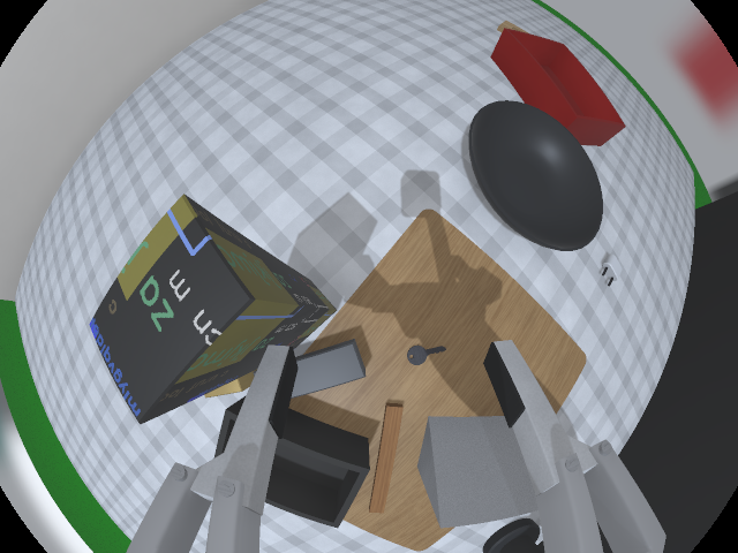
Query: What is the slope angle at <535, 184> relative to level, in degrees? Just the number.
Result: 0
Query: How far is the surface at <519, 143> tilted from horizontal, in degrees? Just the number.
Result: 34
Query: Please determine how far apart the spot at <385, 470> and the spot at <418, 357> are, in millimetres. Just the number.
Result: 128
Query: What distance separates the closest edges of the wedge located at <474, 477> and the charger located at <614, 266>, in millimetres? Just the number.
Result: 208
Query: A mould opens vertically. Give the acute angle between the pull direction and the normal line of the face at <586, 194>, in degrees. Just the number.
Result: 57
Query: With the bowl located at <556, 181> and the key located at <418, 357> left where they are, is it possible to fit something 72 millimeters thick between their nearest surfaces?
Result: yes
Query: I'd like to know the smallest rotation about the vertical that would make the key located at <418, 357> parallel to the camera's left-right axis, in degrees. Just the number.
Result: 27
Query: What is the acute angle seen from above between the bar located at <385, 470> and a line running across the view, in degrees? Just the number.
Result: 83
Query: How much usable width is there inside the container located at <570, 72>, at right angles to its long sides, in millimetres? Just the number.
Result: 146
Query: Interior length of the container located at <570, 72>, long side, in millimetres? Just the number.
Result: 193
